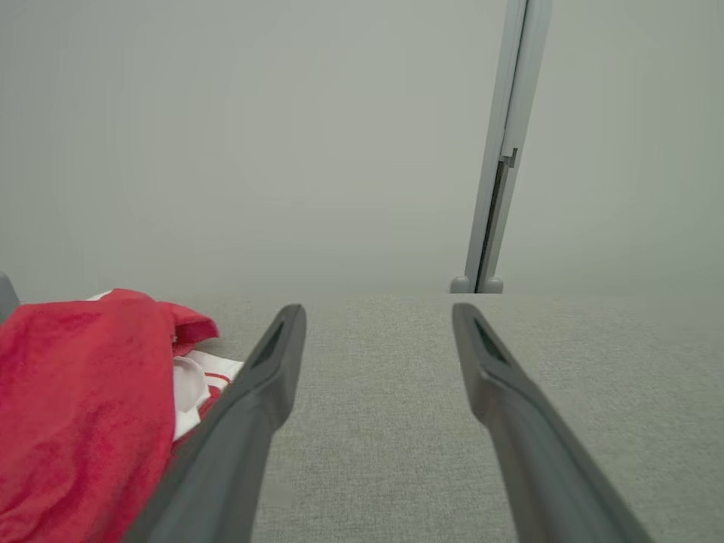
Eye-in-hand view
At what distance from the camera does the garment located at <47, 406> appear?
About 6.7 inches.
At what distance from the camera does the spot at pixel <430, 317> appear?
About 15.6 inches.
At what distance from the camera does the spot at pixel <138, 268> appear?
About 30.4 inches.
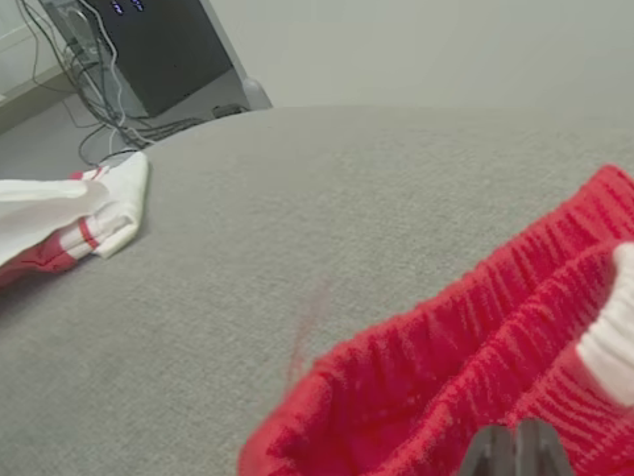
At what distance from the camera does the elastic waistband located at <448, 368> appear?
About 5.0 inches.
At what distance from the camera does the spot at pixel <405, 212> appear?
About 10.2 inches.
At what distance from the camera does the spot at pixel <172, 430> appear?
About 7.7 inches.
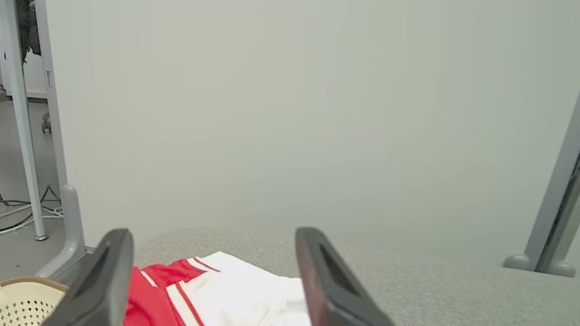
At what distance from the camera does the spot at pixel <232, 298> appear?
About 12.1 inches.
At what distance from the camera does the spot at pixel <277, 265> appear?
About 17.4 inches.
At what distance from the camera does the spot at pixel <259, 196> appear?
About 33.7 inches.
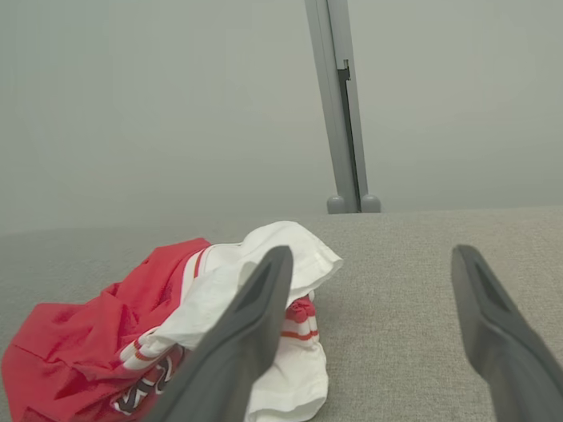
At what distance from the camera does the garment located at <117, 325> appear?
About 10.5 inches.
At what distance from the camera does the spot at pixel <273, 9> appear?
About 27.0 inches.
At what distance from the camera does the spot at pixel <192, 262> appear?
About 12.0 inches.
